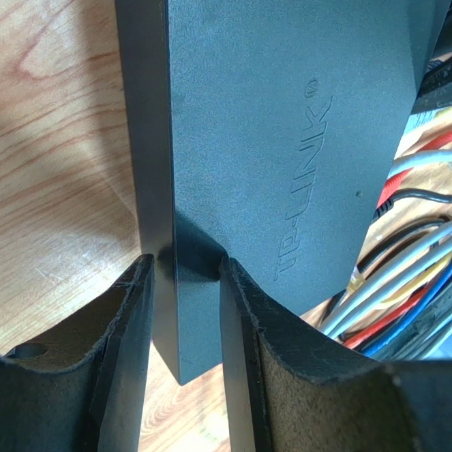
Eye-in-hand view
<question>how far do the fingers have to go forward to get to the switch at <277, 114>
If it isn't there, say "missing".</question>
<answer>approximately 1.8 centimeters</answer>
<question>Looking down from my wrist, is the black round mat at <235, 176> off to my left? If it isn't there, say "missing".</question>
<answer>missing</answer>
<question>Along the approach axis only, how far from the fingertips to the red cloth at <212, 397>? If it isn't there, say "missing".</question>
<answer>missing</answer>
